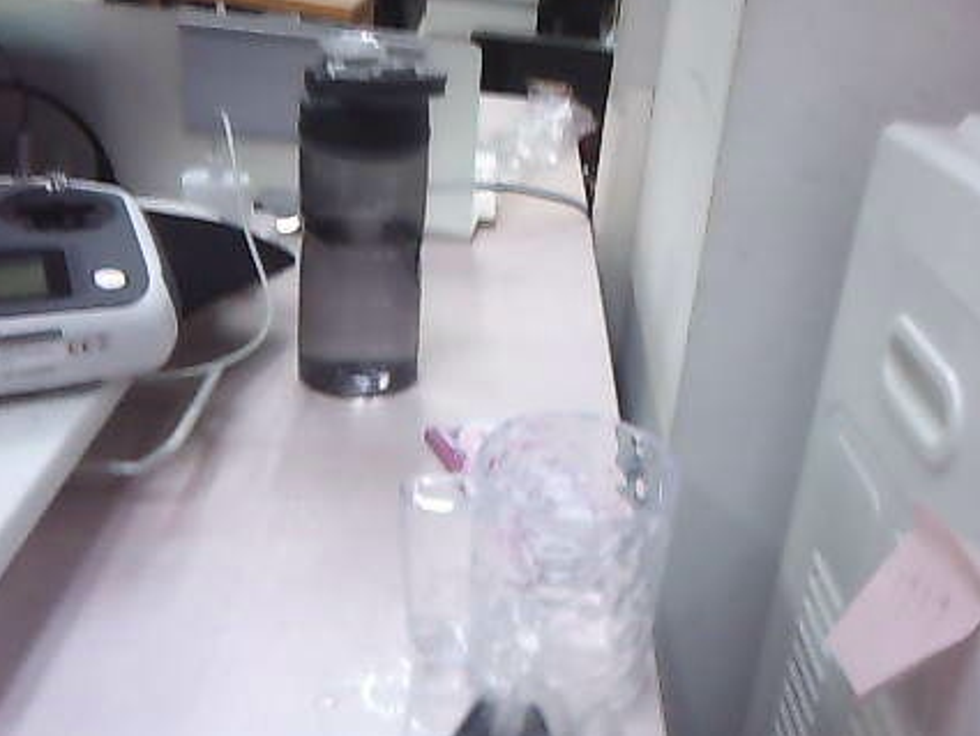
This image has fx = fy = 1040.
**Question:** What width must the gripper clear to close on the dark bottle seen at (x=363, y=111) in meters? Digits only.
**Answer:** 0.066

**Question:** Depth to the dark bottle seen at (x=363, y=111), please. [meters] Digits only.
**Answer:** 0.560

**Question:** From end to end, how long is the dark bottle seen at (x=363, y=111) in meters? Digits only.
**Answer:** 0.208

